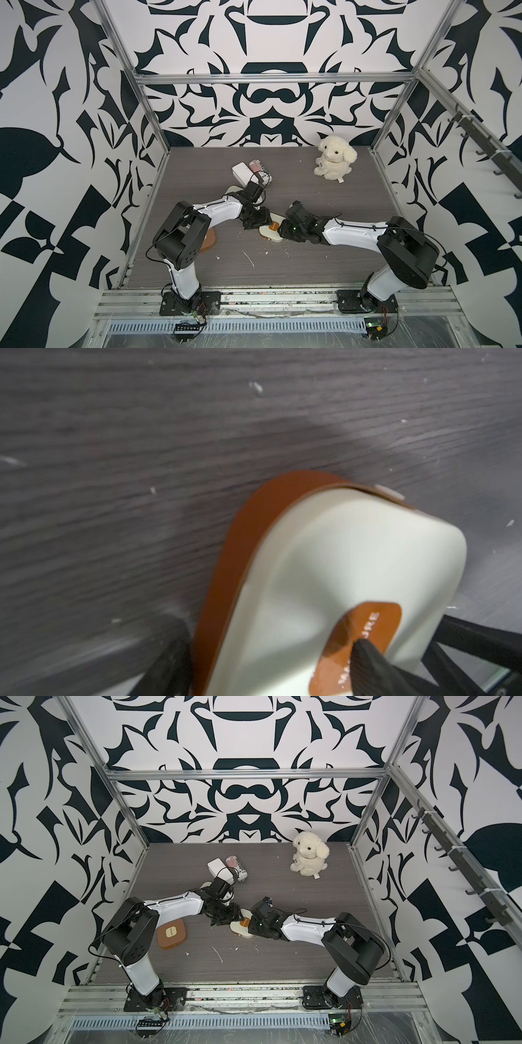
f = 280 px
> Does the cream case at (336, 568) appear on the left or right relative to the tool tip?
The cream case at (336, 568)? right.
> what depth is the cream case at (336, 568) at
Roughly 8.0 centimeters.
> How much do I need to move up or down, in my own frame, to center the gripper on the cream case at (336, 568)?
About 3.5 centimeters up.
